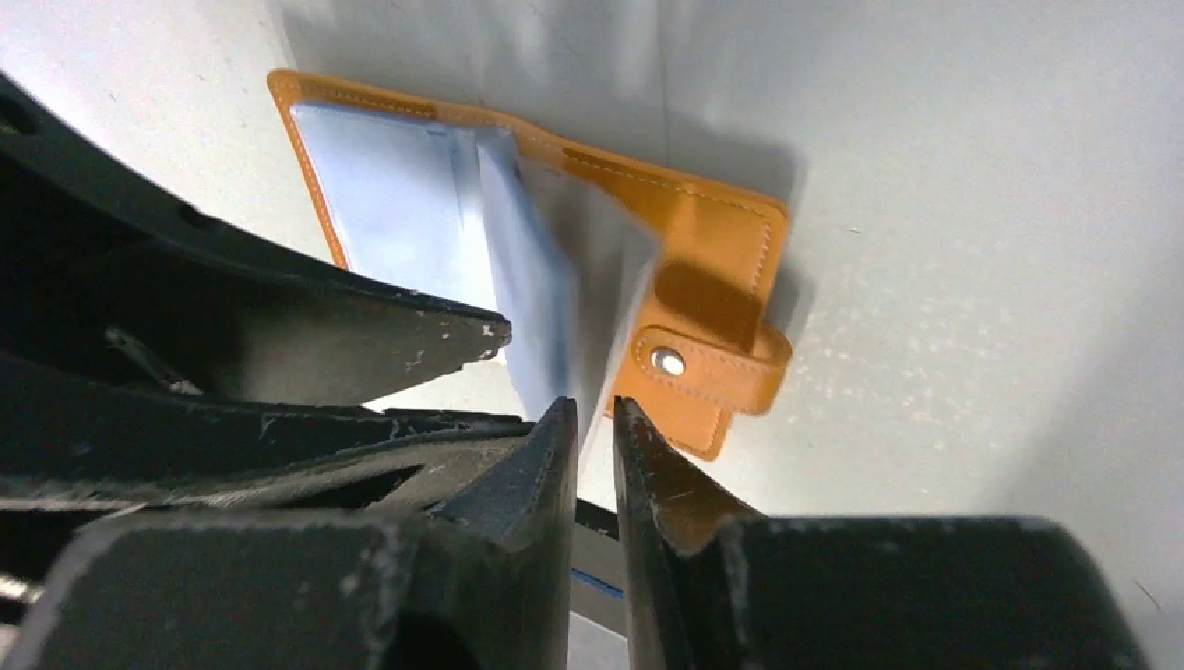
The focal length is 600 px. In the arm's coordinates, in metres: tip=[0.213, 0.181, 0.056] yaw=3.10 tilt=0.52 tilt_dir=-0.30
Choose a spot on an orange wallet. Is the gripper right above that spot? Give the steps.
Orange wallet: pixel (701, 373)
Where the gripper would land: (652, 326)
Error right in the image ≈ 0.015 m
Error up in the image ≈ -0.011 m
Image right, in the arm's axes = (cos(yaw), sin(yaw)) = (cos(3.10), sin(3.10)) = (-0.999, 0.042)
Image up, in the arm's axes = (-sin(yaw), cos(yaw)) = (-0.042, -0.999)
Move = error right × image right + error up × image up = 0.015 × (-0.999, 0.042) + (-0.011) × (-0.042, -0.999) = (-0.015, 0.012) m
Target = tip + move = (0.213, 0.181) + (-0.015, 0.012) = (0.198, 0.193) m
Length of the move = √((-0.015)² + 0.012²) = 0.019 m
Lined up (within 0.02 m)? 0.019 < 0.02, so yes
